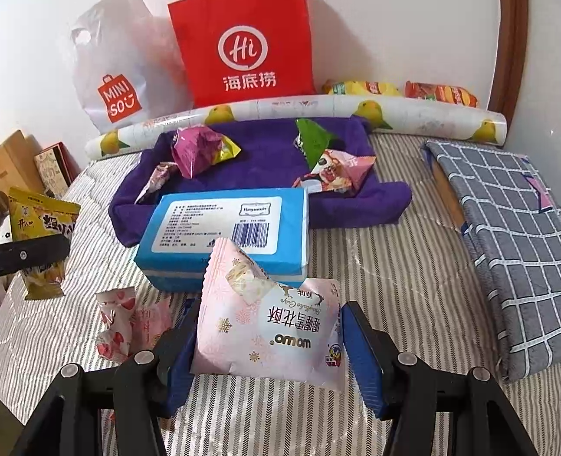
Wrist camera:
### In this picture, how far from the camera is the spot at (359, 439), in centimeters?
Looks like 14.9 cm.

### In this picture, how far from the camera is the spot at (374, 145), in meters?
The spot at (374, 145) sits about 0.405 m away.

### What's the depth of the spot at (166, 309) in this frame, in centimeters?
Its depth is about 20.5 cm.

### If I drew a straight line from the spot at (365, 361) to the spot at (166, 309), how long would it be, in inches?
Just about 7.1 in.

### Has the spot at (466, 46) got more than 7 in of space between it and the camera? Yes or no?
yes

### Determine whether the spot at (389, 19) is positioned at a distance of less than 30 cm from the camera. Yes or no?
no

